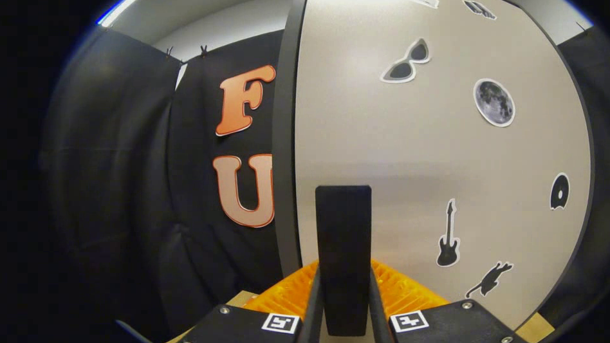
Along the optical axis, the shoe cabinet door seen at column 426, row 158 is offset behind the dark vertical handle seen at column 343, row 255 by 1.7 inches.
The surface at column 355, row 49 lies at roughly 6.6 inches from the camera.
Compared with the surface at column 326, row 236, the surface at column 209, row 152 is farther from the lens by 26.2 inches.
